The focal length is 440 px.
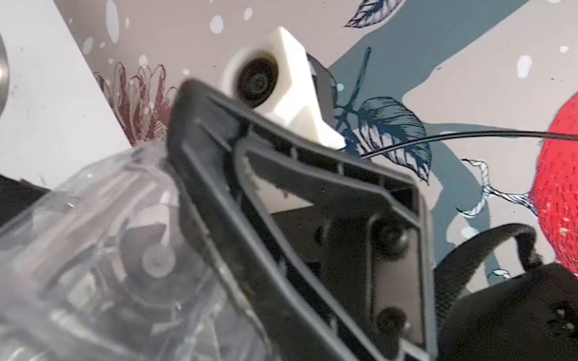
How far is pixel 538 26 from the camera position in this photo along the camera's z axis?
61.5cm

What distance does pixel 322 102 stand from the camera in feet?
0.619

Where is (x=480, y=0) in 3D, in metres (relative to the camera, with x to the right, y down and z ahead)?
(0.219, -0.198, 0.625)

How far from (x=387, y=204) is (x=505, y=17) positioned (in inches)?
22.80

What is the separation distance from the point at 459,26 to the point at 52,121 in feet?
1.717

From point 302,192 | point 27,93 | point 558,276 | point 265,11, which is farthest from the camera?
point 265,11

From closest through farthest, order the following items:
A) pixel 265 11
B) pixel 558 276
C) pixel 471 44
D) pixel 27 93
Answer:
pixel 558 276
pixel 27 93
pixel 471 44
pixel 265 11

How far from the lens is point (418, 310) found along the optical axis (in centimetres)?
11.1

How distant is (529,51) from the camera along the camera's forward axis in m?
0.620

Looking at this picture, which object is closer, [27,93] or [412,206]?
[412,206]

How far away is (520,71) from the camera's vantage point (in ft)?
2.046

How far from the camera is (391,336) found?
0.103 metres

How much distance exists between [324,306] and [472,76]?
602 mm

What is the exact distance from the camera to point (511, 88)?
2.059 feet

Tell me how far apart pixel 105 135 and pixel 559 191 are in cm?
59.4

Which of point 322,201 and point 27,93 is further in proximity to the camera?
point 27,93

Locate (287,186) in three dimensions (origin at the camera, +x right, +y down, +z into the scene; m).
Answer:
(-0.001, 0.002, 0.101)

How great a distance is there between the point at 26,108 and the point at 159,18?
0.973ft

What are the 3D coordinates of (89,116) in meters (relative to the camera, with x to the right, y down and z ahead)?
(-0.292, -0.088, 0.614)

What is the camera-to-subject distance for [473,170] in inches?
25.46

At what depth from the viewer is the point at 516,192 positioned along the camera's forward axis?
2.096 feet

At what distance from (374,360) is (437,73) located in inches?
23.43

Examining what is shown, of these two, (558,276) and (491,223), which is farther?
(491,223)
